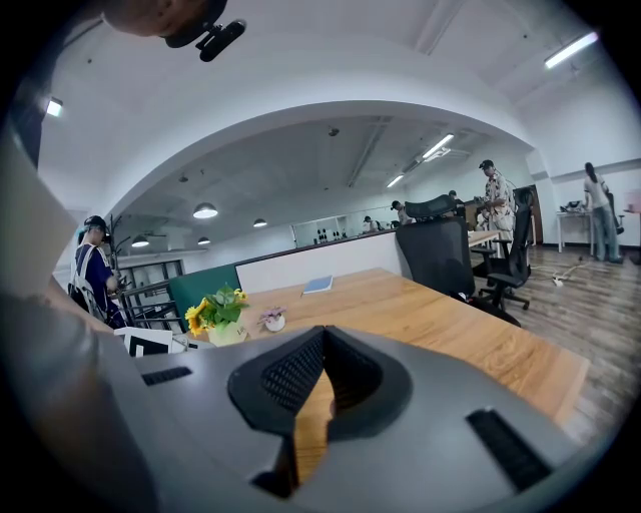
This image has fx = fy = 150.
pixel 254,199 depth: 5.25 m.
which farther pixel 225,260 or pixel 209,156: Pixel 225,260.
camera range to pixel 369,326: 0.38 m.
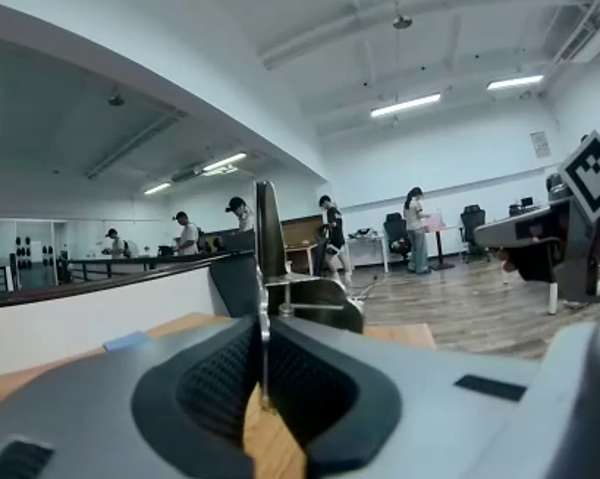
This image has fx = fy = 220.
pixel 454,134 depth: 4.12 m.
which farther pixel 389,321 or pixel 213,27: Pixel 389,321.
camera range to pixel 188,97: 1.21 m.
